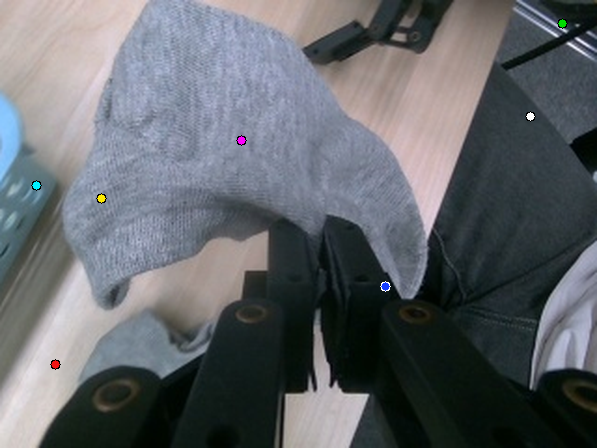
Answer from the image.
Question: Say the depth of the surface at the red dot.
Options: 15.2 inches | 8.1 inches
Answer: 8.1 inches

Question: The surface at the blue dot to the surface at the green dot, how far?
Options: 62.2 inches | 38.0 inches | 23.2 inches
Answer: 62.2 inches

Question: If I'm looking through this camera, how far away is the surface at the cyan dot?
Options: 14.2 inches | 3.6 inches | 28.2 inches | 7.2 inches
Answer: 7.2 inches

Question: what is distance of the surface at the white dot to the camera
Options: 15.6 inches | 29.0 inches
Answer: 15.6 inches

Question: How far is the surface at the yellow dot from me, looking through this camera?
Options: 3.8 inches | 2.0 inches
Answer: 3.8 inches

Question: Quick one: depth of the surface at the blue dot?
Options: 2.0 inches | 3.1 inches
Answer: 3.1 inches

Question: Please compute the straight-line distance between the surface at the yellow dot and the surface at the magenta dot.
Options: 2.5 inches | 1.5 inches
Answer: 1.5 inches

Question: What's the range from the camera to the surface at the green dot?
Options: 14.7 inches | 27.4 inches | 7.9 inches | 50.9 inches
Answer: 50.9 inches

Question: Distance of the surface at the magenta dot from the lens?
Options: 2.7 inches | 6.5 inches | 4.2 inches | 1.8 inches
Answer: 4.2 inches

